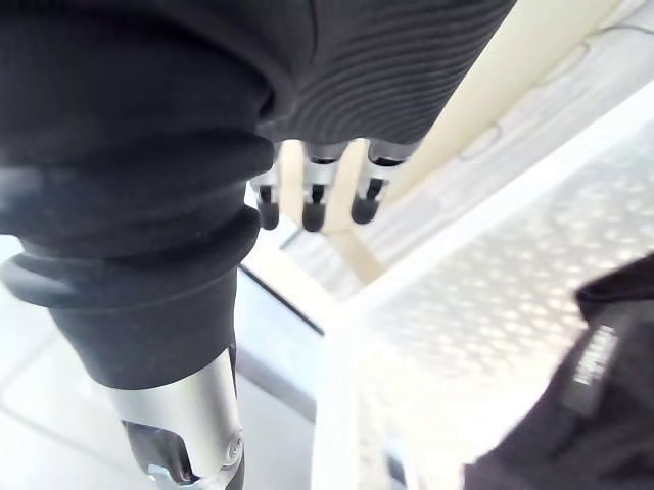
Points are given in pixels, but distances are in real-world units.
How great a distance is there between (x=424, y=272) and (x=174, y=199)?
6.65 inches

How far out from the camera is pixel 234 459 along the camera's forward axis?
0.102m

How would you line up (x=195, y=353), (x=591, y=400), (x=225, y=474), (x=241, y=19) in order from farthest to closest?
1. (x=591, y=400)
2. (x=225, y=474)
3. (x=195, y=353)
4. (x=241, y=19)

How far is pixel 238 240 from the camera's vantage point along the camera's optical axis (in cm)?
6.7

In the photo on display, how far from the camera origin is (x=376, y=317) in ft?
0.696

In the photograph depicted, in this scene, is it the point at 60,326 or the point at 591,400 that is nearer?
the point at 60,326

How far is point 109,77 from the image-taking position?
0.136 ft

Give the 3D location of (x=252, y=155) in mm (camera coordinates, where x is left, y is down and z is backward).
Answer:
(13, -20, -61)

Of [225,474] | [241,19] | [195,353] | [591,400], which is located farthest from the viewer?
[591,400]

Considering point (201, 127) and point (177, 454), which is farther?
point (177, 454)

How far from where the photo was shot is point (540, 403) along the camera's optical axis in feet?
0.475

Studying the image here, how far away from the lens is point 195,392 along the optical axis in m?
0.078

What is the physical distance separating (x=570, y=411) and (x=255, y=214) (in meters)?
0.158

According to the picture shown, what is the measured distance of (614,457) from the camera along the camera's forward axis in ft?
0.392

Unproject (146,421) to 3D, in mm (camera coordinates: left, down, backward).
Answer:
(42, 40, -77)

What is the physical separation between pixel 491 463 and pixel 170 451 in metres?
0.158

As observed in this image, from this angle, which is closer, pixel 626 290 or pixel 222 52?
pixel 222 52

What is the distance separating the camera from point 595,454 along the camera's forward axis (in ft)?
0.410

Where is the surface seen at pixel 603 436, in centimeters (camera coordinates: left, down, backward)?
(-11.7, 7.4, -12.5)

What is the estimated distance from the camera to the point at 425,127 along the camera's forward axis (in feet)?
0.316

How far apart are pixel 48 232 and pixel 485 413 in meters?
0.257

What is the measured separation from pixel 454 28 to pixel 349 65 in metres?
0.022
